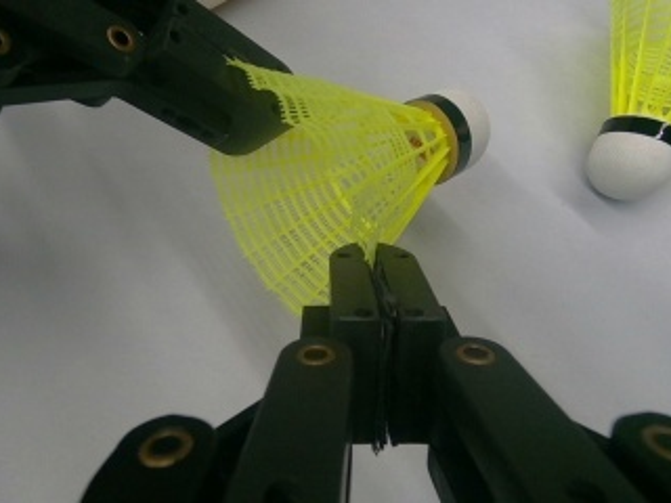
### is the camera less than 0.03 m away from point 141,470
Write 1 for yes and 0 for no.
0

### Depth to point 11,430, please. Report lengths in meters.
0.16 m

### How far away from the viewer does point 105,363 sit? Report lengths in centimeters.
16 cm

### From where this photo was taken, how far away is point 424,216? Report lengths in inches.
7 in

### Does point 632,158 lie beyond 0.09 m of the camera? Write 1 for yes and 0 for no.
1

